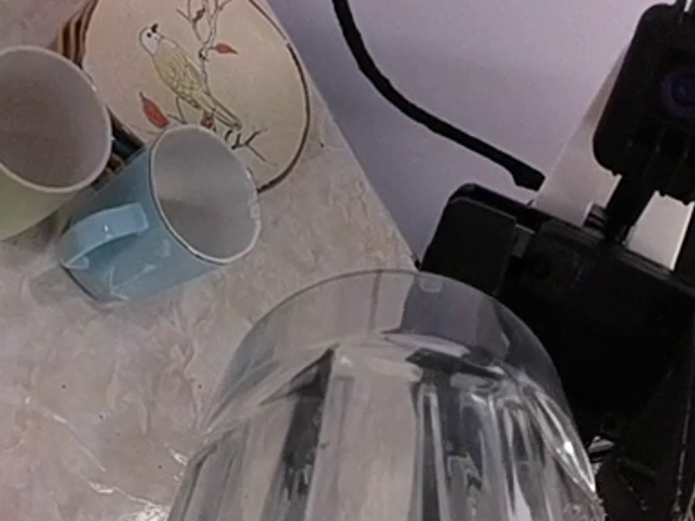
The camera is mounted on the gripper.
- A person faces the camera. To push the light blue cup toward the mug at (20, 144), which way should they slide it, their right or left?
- Right
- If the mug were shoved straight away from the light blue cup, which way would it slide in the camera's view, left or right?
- Left
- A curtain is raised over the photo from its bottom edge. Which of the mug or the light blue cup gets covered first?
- The light blue cup
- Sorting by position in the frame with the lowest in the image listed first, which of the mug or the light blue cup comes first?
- The light blue cup
